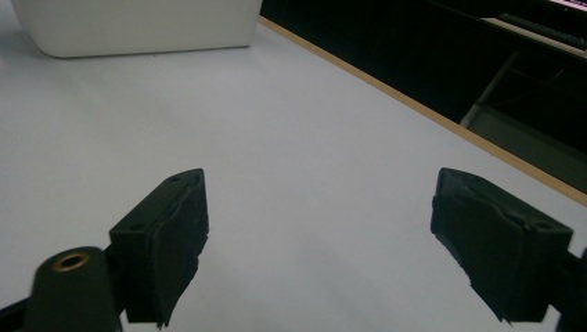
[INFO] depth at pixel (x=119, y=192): 0.197 meters
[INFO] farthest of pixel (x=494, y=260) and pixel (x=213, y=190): Pixel (x=213, y=190)
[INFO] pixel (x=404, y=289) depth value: 0.195 meters
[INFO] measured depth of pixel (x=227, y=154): 0.254 meters
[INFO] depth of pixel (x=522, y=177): 0.357 meters
